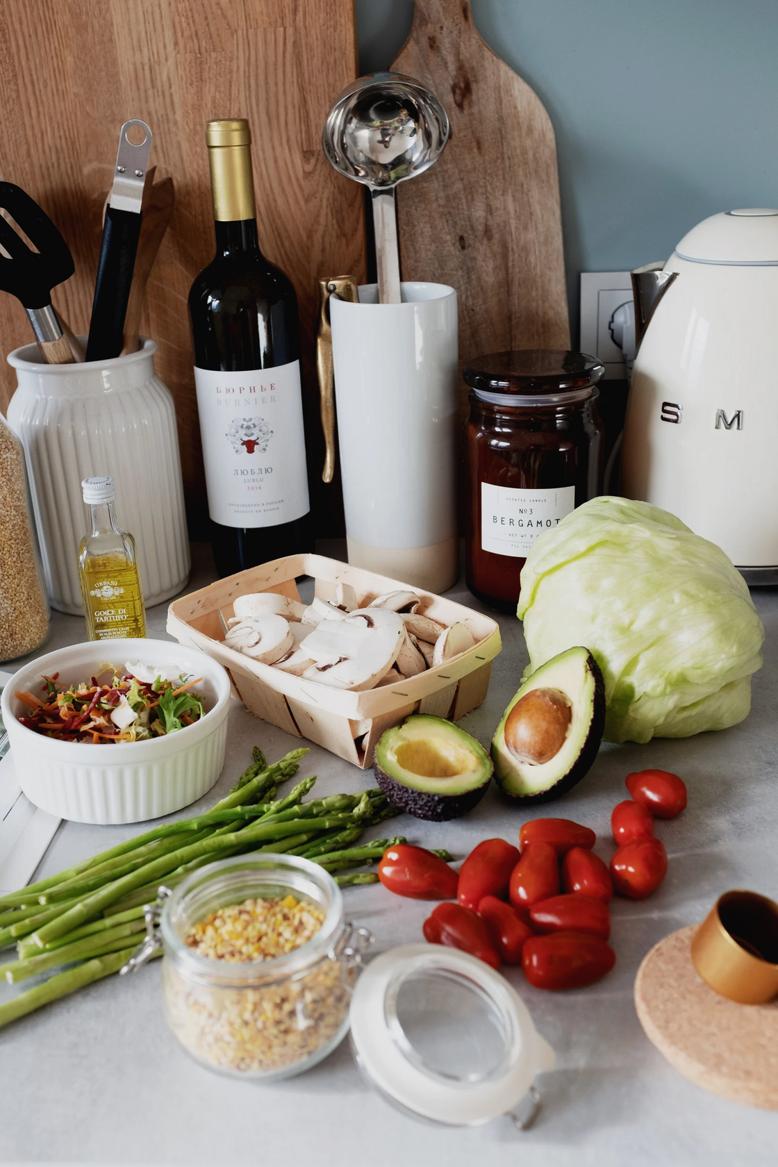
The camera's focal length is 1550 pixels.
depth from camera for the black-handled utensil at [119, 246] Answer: Estimated at 1.028 m.
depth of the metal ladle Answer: It's roughly 1.032 m from the lens.
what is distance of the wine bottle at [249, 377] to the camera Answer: Around 1.032 m.
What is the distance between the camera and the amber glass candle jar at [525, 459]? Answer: 0.999 m.
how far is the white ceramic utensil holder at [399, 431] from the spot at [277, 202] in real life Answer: It comes to 0.201 m.
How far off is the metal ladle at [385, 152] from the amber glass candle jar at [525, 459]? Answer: Roughly 0.229 m.
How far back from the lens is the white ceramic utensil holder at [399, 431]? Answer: The white ceramic utensil holder at [399, 431] sits about 1.040 m away.
